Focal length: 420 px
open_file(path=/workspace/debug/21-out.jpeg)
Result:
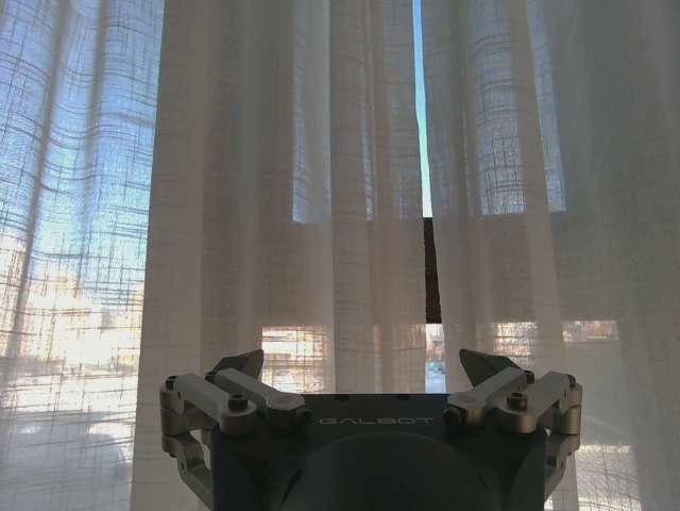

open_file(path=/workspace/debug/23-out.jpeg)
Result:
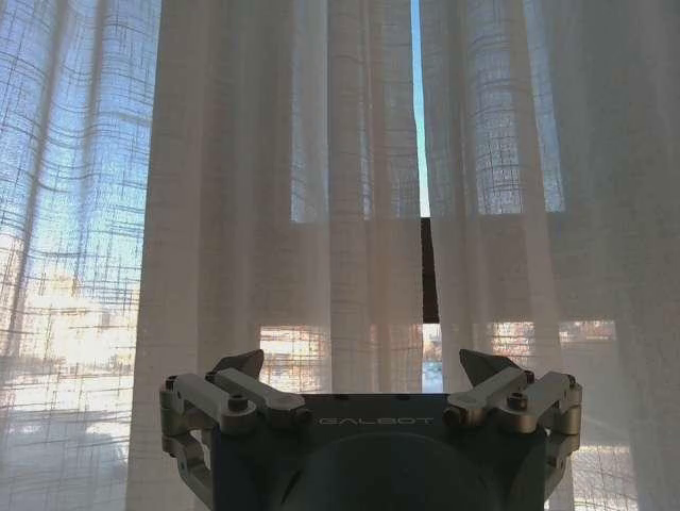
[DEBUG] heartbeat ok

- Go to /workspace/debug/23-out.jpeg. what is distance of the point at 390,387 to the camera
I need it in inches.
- Approx. 15.0 inches.
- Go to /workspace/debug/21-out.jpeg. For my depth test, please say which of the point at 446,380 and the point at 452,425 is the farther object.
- The point at 446,380.
